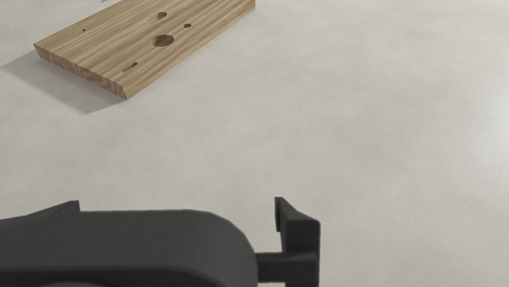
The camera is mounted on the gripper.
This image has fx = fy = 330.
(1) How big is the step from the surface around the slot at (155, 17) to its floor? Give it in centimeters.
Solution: 0.5
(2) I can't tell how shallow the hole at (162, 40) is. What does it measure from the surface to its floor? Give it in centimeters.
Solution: 0.9
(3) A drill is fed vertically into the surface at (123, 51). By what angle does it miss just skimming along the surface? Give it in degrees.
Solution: 90
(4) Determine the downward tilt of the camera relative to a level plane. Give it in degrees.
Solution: 47
